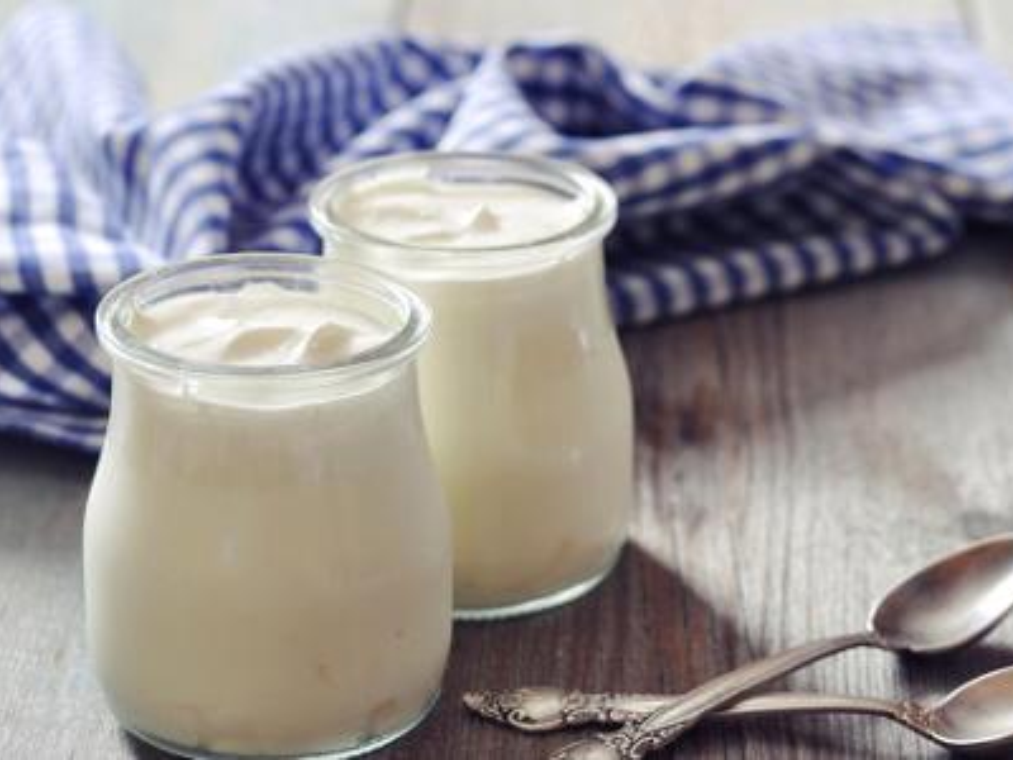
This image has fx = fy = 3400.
<question>How far from the camera would you say the glass jar at (510, 366) is?</question>
<answer>0.634m</answer>
<question>how big is the glass jar rim at (264, 269) lengthwise</question>
<answer>0.058m</answer>
<question>What's the straight distance from the glass jar rim at (264, 269) over to the ornate spoon handle at (636, 708)?</question>
<answer>0.103m</answer>
<question>What's the range from the camera to the glass jar rim at (264, 269)?</question>
<answer>0.610m</answer>
